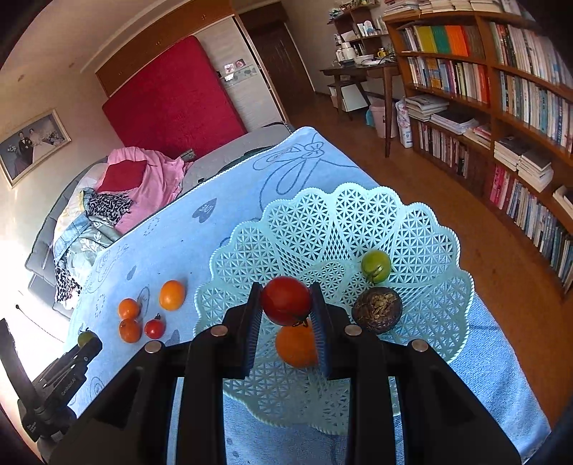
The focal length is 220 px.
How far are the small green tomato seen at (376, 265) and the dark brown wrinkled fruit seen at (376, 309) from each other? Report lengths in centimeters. 4.1 centimetres
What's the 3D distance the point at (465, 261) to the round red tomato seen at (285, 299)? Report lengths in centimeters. 108.5 centimetres
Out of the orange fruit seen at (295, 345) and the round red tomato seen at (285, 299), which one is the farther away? The orange fruit
